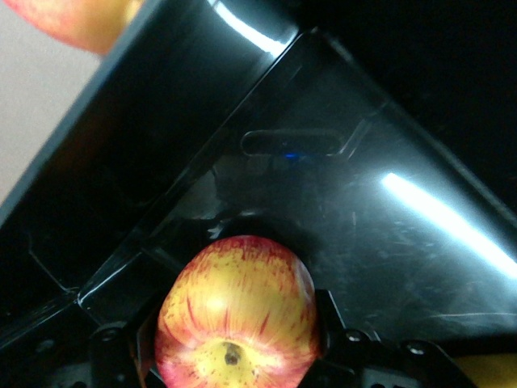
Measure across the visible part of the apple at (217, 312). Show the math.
True size ≈ 6.3 cm
Edges: (160, 312), (317, 312)
Size in the image = 317 − 160 = 157 px
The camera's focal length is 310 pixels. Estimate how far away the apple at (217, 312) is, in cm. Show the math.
Distance = focal length × true size / size in the image = 310 × 6.3 / 157 = 12.4 cm
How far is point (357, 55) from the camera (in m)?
0.15
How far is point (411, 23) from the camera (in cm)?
10.1
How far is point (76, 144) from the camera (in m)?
0.08
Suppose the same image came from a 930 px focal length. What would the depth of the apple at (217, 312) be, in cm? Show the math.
Distance = focal length × true size / size in the image = 930 × 6.3 / 157 = 37.3 cm
